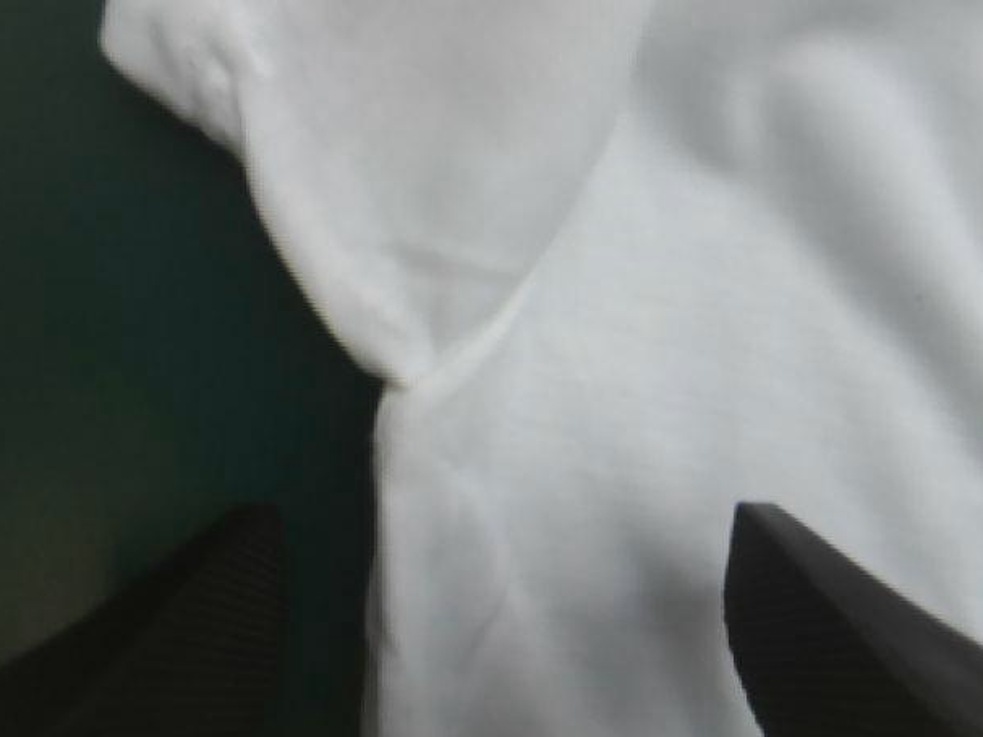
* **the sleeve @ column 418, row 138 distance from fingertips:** 6.9 centimeters
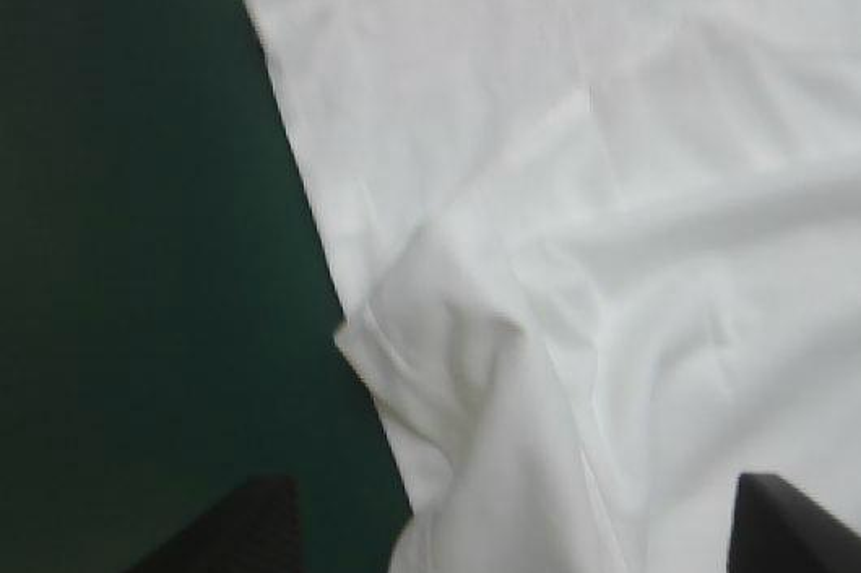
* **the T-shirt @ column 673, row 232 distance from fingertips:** 22.4 centimeters
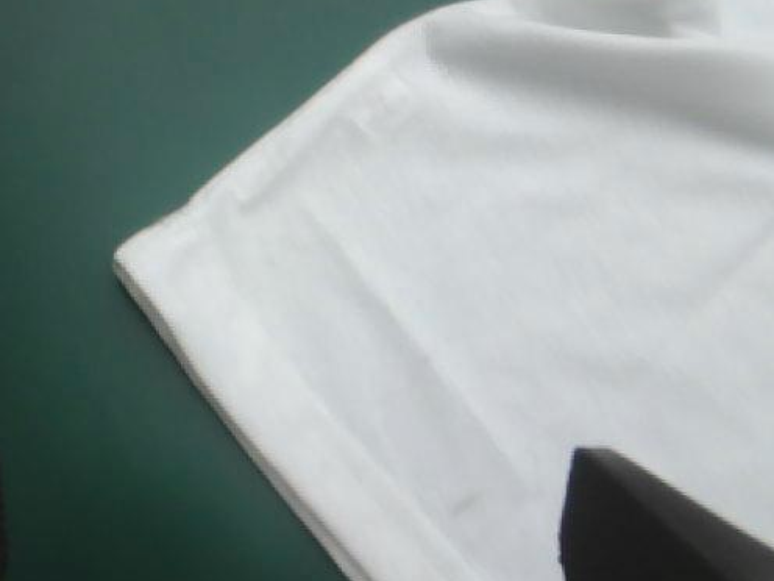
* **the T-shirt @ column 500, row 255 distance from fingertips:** 13.8 centimeters
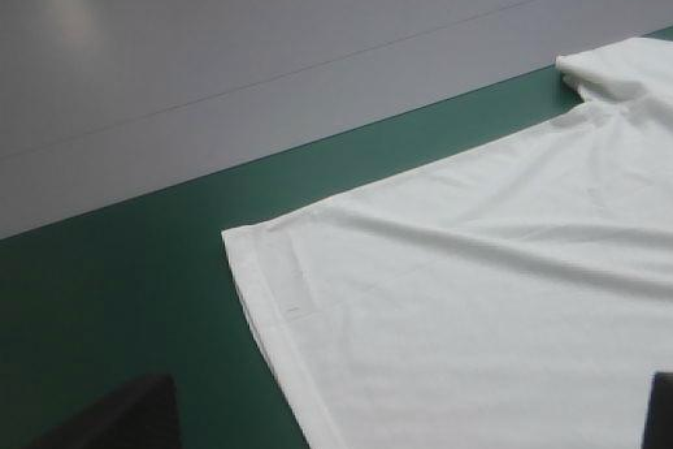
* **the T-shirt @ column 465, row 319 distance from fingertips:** 37.0 centimeters
